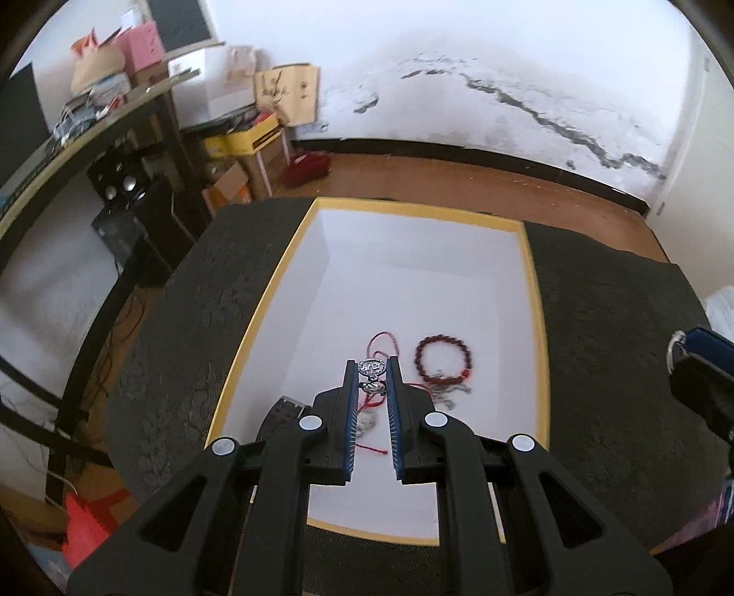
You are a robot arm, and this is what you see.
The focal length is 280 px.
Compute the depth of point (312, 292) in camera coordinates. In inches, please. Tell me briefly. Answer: Approximately 13.7 inches.
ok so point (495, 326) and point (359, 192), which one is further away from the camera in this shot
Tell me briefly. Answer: point (359, 192)
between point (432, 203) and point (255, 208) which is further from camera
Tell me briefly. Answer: Looks like point (432, 203).
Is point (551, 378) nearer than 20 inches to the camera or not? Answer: Yep
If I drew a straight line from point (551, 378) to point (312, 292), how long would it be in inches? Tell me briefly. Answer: I'd say 12.5 inches.
